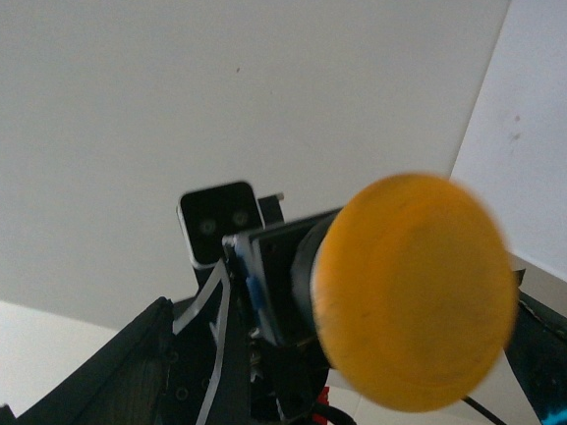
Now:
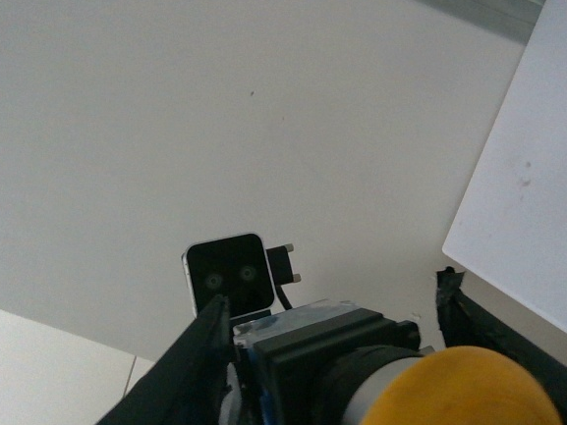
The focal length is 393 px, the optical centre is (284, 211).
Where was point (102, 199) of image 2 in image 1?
[98, 187]
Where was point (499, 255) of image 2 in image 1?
[494, 211]
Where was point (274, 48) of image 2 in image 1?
[256, 22]
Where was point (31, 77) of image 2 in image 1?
[16, 69]
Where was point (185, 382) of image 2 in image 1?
on the gripper
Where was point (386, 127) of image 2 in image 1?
[375, 93]
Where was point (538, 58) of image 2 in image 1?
[524, 10]
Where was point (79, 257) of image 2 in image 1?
[81, 246]
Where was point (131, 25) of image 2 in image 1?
[110, 9]
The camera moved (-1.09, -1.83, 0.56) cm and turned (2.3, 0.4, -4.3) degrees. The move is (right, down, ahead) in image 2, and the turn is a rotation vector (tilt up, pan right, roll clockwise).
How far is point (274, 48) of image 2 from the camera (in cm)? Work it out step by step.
Same point in image 1: (256, 22)
Lens distortion: small
With the camera's turn undone = (256, 22) rotated by (-2.3, -0.4, 4.3) degrees = (267, 39)
Parallax in y = 39 − 48 = -9 px, too small to triangulate
Depth ≈ 63.8 cm
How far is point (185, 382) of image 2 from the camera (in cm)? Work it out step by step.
Same point in image 1: it moves with the camera, so can't triangulate
Depth ≈ 7.2 cm
